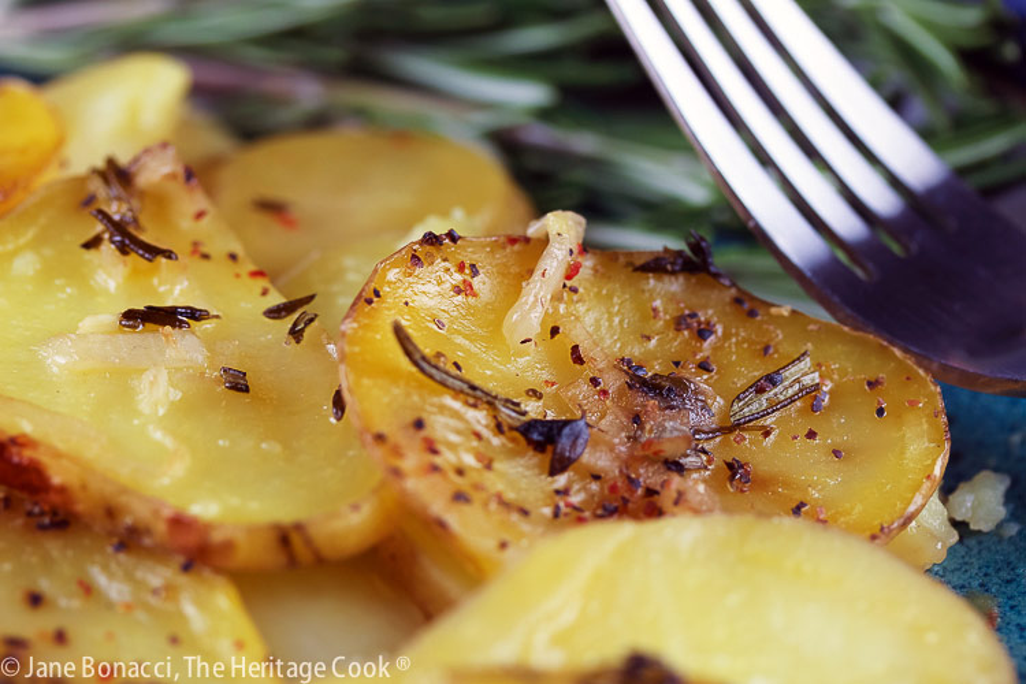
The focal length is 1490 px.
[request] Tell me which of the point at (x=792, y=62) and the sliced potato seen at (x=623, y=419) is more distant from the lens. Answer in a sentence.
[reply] That would be the point at (x=792, y=62).
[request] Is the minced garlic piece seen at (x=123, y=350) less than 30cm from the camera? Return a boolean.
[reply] True
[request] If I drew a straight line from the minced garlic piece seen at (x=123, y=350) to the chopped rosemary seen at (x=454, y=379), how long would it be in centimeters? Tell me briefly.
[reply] Looks like 2.8cm.
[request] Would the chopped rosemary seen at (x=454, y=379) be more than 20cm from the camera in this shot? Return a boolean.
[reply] False
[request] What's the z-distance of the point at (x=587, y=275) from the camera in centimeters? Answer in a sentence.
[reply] I'd say 13.4cm.
